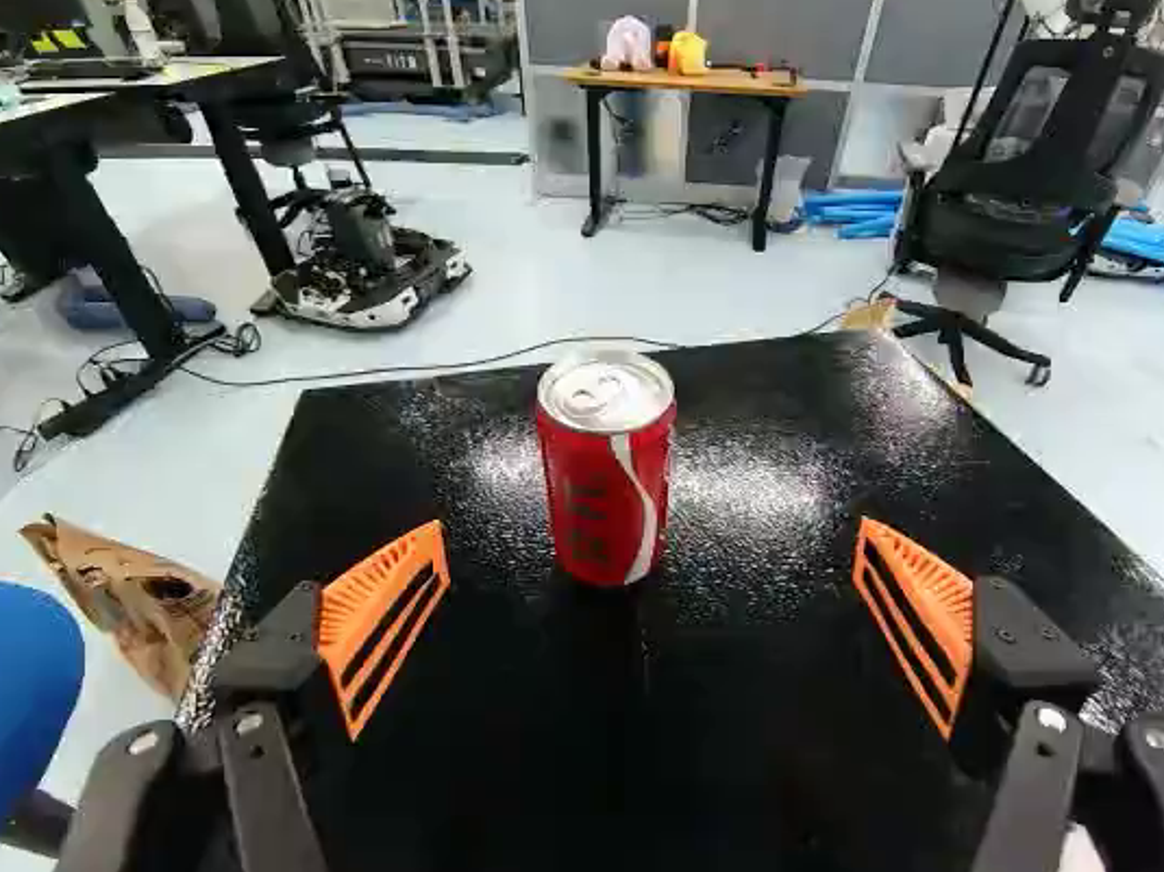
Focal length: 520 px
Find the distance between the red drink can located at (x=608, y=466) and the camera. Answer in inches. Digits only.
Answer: 8.1
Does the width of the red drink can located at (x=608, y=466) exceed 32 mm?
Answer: yes
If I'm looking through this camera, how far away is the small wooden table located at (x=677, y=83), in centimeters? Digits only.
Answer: 211.0
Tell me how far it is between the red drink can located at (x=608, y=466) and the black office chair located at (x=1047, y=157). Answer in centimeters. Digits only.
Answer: 170.2
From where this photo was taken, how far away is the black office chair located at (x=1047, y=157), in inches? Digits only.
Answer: 52.3
